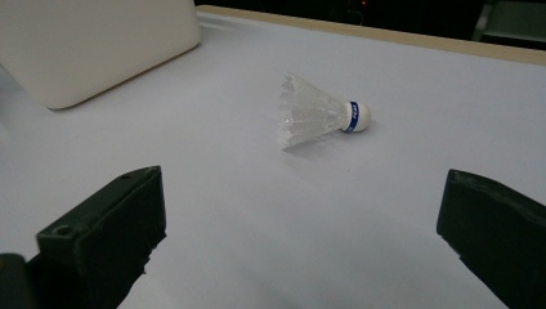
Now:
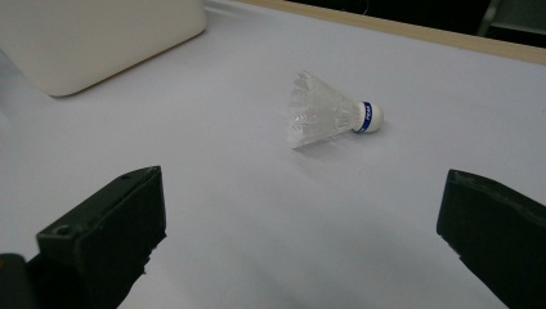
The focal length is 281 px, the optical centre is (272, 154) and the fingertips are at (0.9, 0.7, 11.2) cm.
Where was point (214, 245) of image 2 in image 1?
[210, 246]
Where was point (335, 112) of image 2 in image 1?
[322, 112]
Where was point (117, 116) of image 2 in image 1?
[114, 125]
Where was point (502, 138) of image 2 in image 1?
[494, 136]
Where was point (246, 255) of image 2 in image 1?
[241, 256]
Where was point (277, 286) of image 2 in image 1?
[272, 287]
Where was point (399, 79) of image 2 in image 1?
[389, 81]
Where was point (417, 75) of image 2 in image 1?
[407, 77]
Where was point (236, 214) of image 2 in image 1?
[230, 215]
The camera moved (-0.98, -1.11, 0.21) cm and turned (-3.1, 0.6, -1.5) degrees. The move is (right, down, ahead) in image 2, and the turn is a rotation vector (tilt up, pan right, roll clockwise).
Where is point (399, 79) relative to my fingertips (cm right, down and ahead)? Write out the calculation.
Match in image 1: (389, 81)
Lens distortion: small, but the point shifts too little to triangulate reliably
Depth ≈ 29.7 cm
Right of the camera ≈ 13.6 cm
Down from the camera ≈ -8.0 cm
From the fingertips = (right, down, depth) − fingertips = (13.6, -8.0, 29.7) − (0.9, 0.7, 11.2) = (12.7, -8.7, 18.5) cm
Between the fingers? no
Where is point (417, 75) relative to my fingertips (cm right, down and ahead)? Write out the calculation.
Match in image 1: (407, 77)
Lens distortion: small, but the point shifts too little to triangulate reliably
Depth ≈ 29.9 cm
Right of the camera ≈ 15.6 cm
Down from the camera ≈ -8.5 cm
From the fingertips = (right, down, depth) − fingertips = (15.6, -8.5, 29.9) − (0.9, 0.7, 11.2) = (14.7, -9.2, 18.7) cm
Between the fingers? no
